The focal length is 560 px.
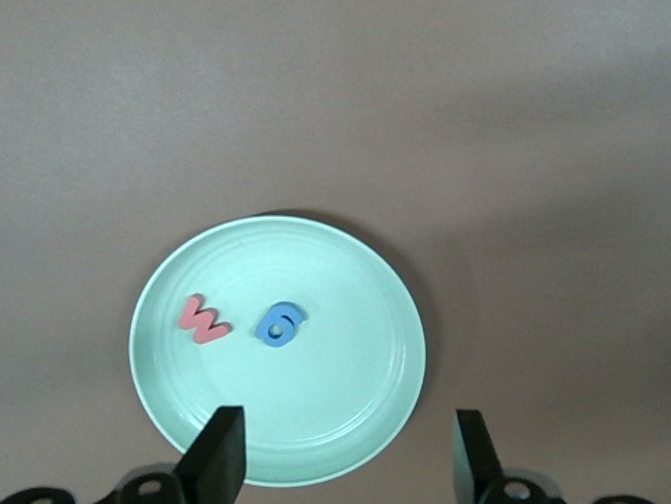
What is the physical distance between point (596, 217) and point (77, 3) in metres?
0.369

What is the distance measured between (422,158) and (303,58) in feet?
0.330

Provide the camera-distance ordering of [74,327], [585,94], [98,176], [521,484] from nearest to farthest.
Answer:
1. [521,484]
2. [585,94]
3. [98,176]
4. [74,327]

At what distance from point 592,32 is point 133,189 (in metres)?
0.322

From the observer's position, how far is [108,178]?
0.385 meters

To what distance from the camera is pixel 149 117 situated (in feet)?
1.228

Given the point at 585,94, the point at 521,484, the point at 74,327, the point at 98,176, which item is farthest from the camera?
the point at 74,327

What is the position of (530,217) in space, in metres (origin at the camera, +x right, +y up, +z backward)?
(0.136, 0.024, -0.381)

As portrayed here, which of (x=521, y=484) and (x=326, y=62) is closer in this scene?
(x=521, y=484)

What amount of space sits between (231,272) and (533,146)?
0.734 ft

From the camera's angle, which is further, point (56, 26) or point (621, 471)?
point (621, 471)

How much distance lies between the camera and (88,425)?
432mm

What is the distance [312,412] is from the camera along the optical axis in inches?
16.48

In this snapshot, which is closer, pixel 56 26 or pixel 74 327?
pixel 56 26

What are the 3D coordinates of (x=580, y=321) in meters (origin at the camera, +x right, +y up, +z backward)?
(0.181, -0.051, -0.398)

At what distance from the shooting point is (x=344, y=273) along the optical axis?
0.389 meters

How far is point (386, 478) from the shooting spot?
1.430ft

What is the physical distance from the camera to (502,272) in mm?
391

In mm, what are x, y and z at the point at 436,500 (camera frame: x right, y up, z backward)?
(80, -196, -439)

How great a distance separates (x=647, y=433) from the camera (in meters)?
0.420

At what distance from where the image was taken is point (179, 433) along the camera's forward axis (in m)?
0.408

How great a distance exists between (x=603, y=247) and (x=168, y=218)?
30.5 centimetres

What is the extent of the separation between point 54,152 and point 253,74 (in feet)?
0.466
